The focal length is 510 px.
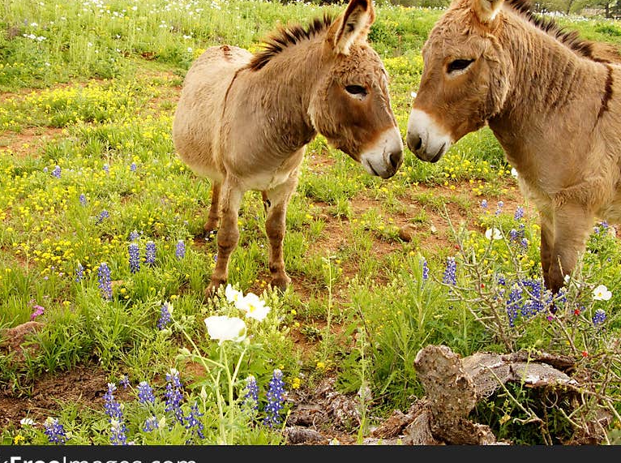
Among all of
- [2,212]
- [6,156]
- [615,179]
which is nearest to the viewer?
[615,179]

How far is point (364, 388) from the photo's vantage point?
2.11 m

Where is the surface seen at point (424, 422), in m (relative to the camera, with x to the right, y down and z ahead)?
(0.46, 0.77, 2.08)

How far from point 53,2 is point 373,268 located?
1116 centimetres

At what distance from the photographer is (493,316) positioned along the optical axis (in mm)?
2430

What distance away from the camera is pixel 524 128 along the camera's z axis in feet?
9.68

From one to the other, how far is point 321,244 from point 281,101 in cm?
164

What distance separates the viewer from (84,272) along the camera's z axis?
3.90 m

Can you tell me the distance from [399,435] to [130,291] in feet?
7.08

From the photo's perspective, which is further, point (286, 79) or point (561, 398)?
point (286, 79)

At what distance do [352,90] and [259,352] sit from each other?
1586 millimetres

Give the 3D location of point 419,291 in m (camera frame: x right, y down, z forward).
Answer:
(0.61, 0.34, 2.89)

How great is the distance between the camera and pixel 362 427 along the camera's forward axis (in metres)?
1.97

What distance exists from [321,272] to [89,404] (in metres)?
2.05

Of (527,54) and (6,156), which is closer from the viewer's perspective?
(527,54)

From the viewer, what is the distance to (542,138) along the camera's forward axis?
2.89 m

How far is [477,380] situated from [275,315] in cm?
111

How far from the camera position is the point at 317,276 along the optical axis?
4180 mm

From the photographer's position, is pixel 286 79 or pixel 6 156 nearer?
pixel 286 79

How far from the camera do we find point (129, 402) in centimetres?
266

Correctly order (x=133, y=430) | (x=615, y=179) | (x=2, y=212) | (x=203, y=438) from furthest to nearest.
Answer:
(x=2, y=212)
(x=615, y=179)
(x=133, y=430)
(x=203, y=438)

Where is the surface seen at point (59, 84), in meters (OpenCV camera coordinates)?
(-4.12, -2.41, 8.31)

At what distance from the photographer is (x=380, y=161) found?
2962 mm
